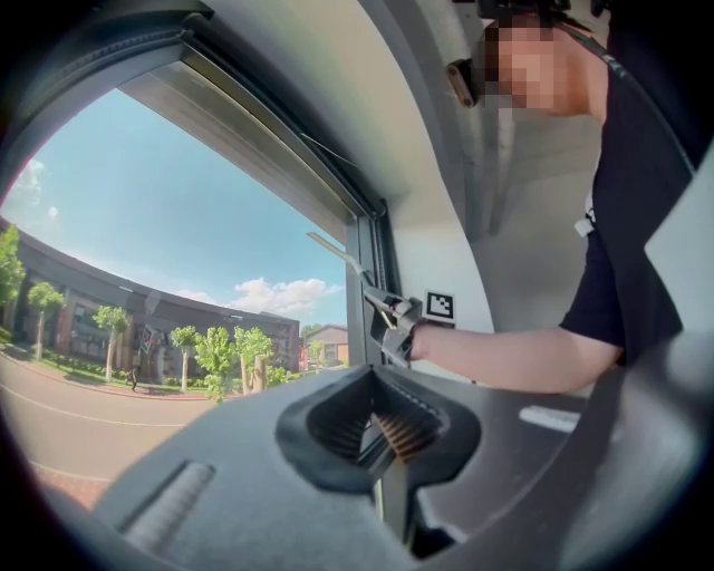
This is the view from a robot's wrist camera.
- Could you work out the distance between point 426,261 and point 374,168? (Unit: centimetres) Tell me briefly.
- Somewhere around 39.2 cm.
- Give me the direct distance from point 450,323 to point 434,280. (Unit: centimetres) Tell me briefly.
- About 25.3 cm apart.
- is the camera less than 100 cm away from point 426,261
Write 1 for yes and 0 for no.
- 1
